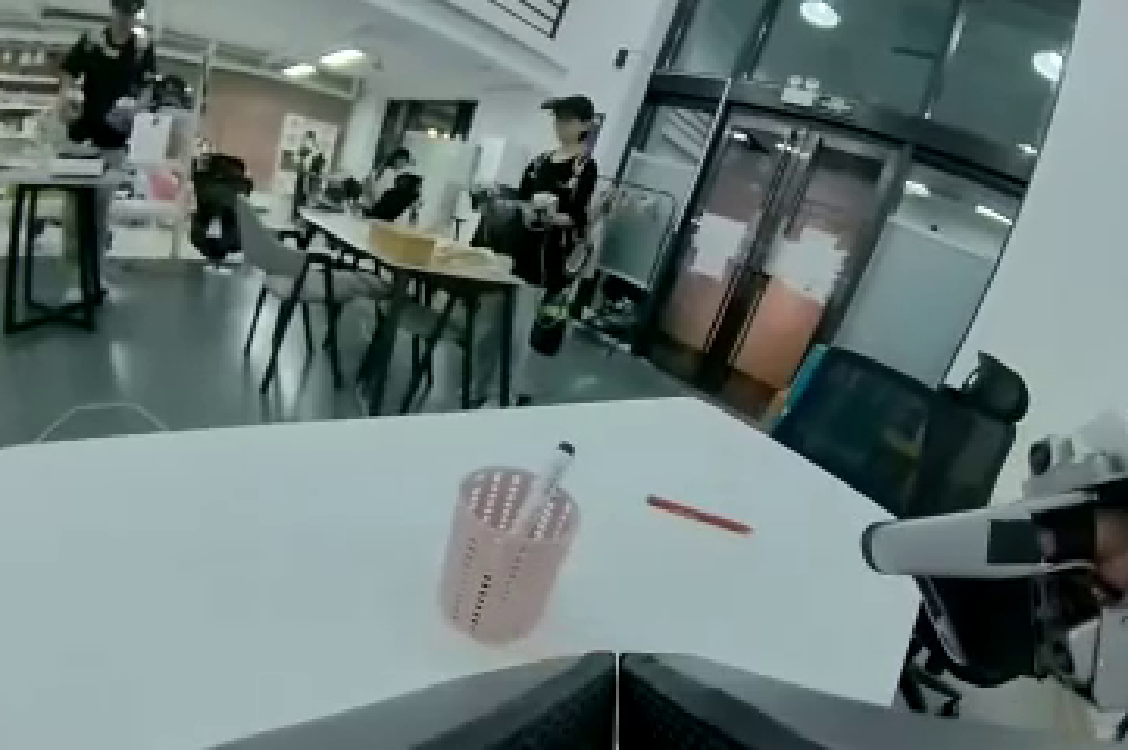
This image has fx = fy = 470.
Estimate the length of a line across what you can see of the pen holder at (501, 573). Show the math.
True size ≈ 12.5 cm
Edge pixels: (467, 631), (532, 476)
Size in pixels = √((532 - 467)² + (631 - 476)²) = 168 px
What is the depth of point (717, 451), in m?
0.846
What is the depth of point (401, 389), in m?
2.207
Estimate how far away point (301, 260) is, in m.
1.662
